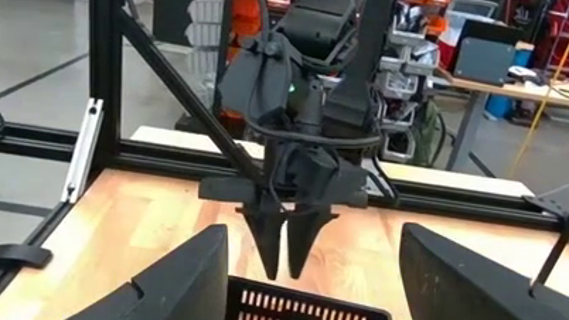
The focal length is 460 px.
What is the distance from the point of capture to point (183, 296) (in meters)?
0.069

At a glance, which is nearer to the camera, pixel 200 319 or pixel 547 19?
pixel 200 319

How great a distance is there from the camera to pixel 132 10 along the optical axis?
59.7 centimetres

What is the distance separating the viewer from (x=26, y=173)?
219.9cm

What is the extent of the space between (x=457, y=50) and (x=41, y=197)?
2.017 meters

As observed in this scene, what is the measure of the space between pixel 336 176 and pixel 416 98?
6.614ft

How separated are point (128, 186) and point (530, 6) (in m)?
4.553

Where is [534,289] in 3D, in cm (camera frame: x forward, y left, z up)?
(7.3, -3.9, -2.0)

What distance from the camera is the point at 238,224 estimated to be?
60.4 centimetres

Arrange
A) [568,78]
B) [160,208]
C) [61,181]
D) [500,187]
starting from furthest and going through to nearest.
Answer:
[568,78] > [61,181] > [500,187] > [160,208]

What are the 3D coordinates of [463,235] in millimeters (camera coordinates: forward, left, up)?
(669, -257, -109)

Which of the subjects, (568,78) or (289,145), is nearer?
(289,145)

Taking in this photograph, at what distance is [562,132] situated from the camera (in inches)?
157.98

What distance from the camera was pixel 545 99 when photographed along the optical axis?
208.5 centimetres

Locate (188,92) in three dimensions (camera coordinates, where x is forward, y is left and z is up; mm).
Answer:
(639, 134, 94)

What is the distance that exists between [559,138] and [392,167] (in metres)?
3.633

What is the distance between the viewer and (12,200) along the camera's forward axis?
78.06 inches

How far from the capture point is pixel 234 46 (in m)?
2.679

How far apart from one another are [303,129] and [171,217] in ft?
0.823

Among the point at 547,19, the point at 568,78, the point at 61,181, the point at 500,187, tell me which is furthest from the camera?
the point at 547,19

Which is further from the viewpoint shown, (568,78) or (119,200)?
(568,78)

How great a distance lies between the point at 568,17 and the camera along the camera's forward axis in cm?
396.3

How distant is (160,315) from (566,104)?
2436 millimetres
